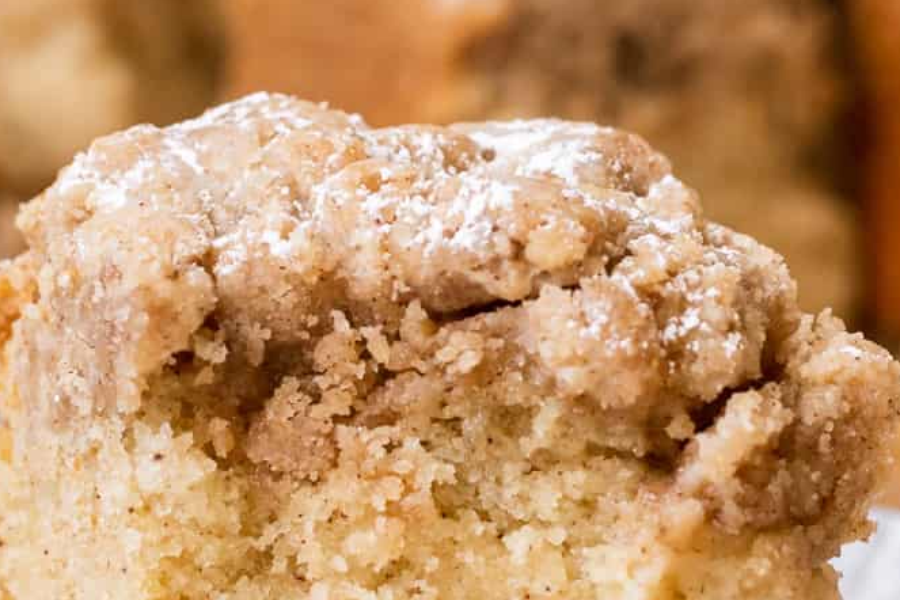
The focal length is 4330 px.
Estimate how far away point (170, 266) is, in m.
0.321
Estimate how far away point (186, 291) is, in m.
0.321
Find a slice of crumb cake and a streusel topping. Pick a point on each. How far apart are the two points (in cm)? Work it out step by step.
Slice of crumb cake: at (416, 505), depth ≈ 32.7 cm
Streusel topping: at (443, 291), depth ≈ 32.4 cm
Difference in the image plane ≈ 1.6 cm
Depth difference = 32.7 - 32.4 = 0.3 cm
Total distance = sqrt(difference in the image plane^2 + depth difference^2) = sqrt(1.6^2 + 0.3^2) = 1.6 cm
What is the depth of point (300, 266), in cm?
32.2
